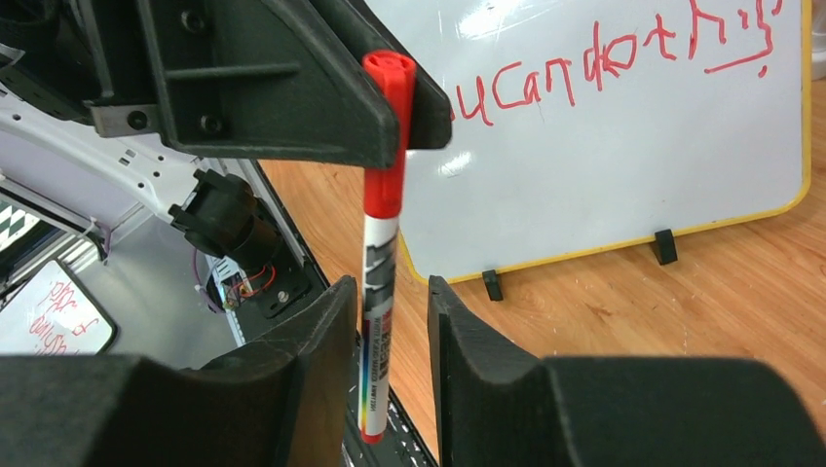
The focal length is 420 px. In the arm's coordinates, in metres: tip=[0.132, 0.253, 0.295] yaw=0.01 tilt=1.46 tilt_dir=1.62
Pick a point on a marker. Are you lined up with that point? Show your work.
Marker: at (378, 321)
Going straight down, the gripper lands at: (510, 420)
Offset right in the image ≈ 0.001 m
Offset up in the image ≈ -0.018 m (measured in the arm's xy plane; from this camera angle, the point appears above the landing spot)
Image right, in the arm's axes = (cos(yaw), sin(yaw)) = (cos(0.01), sin(0.01)) = (1.000, 0.010)
Image up, in the arm's axes = (-sin(yaw), cos(yaw)) = (-0.010, 1.000)
Move = offset right * image right + offset up * image up = 0.001 * (1.000, 0.010) + (-0.018) * (-0.010, 1.000) = (0.001, -0.018) m
Target = tip + move = (0.132, 0.253) + (0.001, -0.018) = (0.133, 0.235) m
Distance to move = sqrt(0.001^2 + (-0.018)^2) = 0.018 m
Lined up (within 0.02 m)? 0.018 < 0.02, so yes
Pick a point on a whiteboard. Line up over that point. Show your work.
Whiteboard: at (604, 175)
Going straight down, the gripper lands at: (510, 420)
Offset right in the image ≈ 0.118 m
Offset up in the image ≈ 0.175 m
Image right, in the arm's axes = (cos(yaw), sin(yaw)) = (cos(0.01), sin(0.01)) = (1.000, 0.010)
Image up, in the arm's axes = (-sin(yaw), cos(yaw)) = (-0.010, 1.000)
Move = offset right * image right + offset up * image up = 0.118 * (1.000, 0.010) + 0.175 * (-0.010, 1.000) = (0.116, 0.176) m
Target = tip + move = (0.132, 0.253) + (0.116, 0.176) = (0.248, 0.429) m
Distance to move = sqrt(0.116^2 + 0.176^2) = 0.211 m
Lined up before the move (within 0.02 m)? 0.211 >= 0.02, so no
